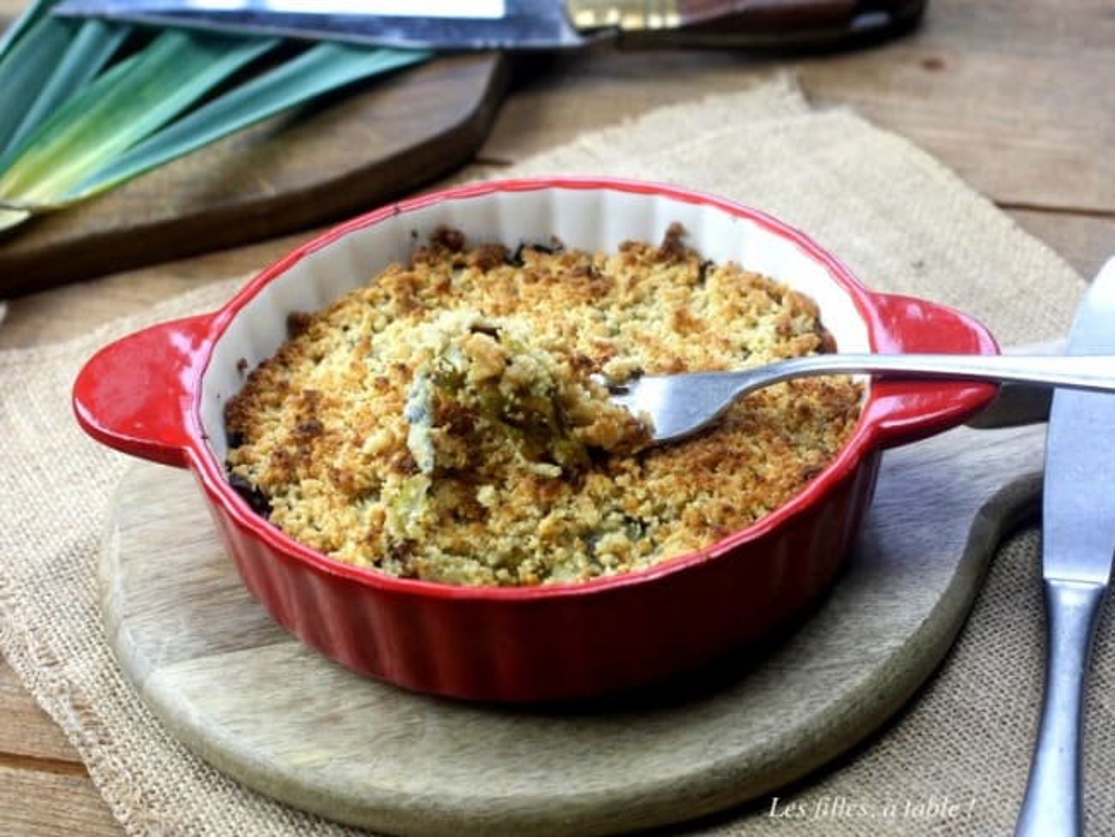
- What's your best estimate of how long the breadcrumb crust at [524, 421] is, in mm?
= 157
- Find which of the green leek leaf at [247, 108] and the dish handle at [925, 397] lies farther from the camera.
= green leek leaf
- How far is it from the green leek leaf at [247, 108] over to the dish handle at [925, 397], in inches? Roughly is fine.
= 12
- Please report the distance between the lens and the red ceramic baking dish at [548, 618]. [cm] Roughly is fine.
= 48
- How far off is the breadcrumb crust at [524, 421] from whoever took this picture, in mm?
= 522
